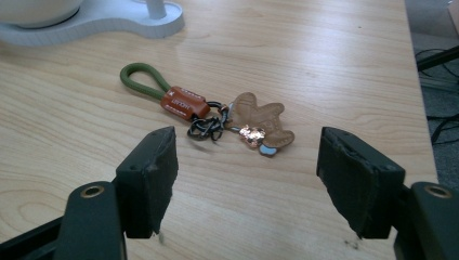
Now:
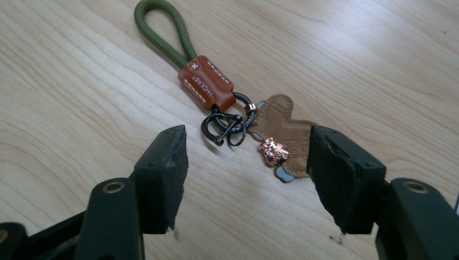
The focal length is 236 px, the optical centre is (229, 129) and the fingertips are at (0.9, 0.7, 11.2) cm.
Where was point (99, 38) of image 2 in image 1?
[96, 100]
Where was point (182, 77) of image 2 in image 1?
[164, 104]
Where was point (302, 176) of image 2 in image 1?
[282, 145]
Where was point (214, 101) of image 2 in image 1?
[192, 111]
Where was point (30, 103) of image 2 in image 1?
[47, 156]
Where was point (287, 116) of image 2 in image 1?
[254, 106]
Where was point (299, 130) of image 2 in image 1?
[267, 112]
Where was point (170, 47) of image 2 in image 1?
[150, 88]
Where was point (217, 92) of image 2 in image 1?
[193, 106]
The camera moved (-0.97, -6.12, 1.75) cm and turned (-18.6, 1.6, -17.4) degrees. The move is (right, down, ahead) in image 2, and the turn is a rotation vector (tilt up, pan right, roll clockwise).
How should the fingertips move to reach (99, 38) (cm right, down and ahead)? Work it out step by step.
Match in image 1: (96, 100)
Lens distortion: small
With the camera's turn undone = (96, 100) rotated by (18.6, -1.6, 17.4) degrees = (98, -32)
Shift in y = -32 - 38 = -70 px
Pixels from centre = -32 - 129 = -161 px
Depth = (focal length * move down - pixels from centre * move ahead) / shift = (236 * (-6.12) - (-161) * 1.75) / (-70) = (-1444.32 - (-281.75)) / (-70) = -1162.57 / (-70) = 16.6 cm
Right of the camera = (x - centre x) * depth / focal length = (99 - 229) * 16.6 / 236 = -9.1 cm
Down from the camera = (y - centre y) * depth / focal length = (38 - 129) * 16.6 / 236 = -6.4 cm
Offset = (right, down, depth) - fingertips = (-9.1, -6.4, 16.6) - (0.9, 0.7, 11.2) = (-10.0, -7.1, 5.4) cm
If I closed now, would that point be between the fingertips? no
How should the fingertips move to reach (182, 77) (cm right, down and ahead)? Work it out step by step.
Match in image 1: (164, 104)
Lens distortion: small
With the camera's turn undone = (164, 104) rotated by (18.6, -1.6, 17.4) degrees = (174, -1)
Shift in y = -1 - 77 = -78 px
Pixels from centre = -1 - 129 = -130 px
Depth = (focal length * move down - pixels from centre * move ahead) / shift = (236 * (-6.12) - (-130) * 1.75) / (-78) = (-1444.32 - (-227.5)) / (-78) = -1216.82 / (-78) = 15.6 cm
Right of the camera = (x - centre x) * depth / focal length = (182 - 229) * 15.6 / 236 = -3.1 cm
Down from the camera = (y - centre y) * depth / focal length = (77 - 129) * 15.6 / 236 = -3.4 cm
Offset = (right, down, depth) - fingertips = (-3.1, -3.4, 15.6) - (0.9, 0.7, 11.2) = (-4.0, -4.1, 4.4) cm
If I closed now, would that point be between the fingertips? no
